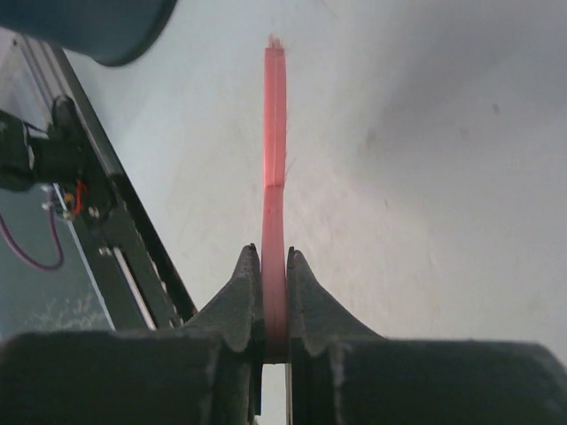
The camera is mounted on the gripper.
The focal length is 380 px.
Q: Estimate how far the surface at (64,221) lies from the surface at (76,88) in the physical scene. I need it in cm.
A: It's about 19.9 cm.
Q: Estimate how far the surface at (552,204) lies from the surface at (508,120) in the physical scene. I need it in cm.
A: It's about 6.3 cm.
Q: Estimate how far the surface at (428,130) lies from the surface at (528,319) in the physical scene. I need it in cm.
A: It's about 15.0 cm.
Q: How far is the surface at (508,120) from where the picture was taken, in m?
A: Roughly 0.261 m.
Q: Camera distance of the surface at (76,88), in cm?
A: Its depth is about 55.8 cm.
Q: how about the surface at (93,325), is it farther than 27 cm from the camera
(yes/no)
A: Yes
